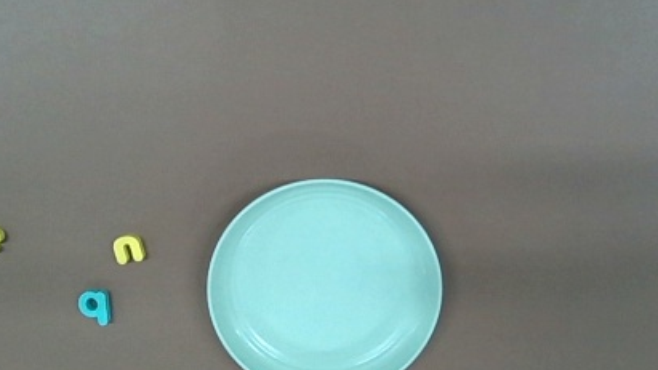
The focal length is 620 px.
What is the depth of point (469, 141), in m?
0.52
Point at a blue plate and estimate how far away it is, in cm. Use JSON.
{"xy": [322, 277], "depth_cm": 54.4}
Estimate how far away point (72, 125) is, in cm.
51.4
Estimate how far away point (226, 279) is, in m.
0.53
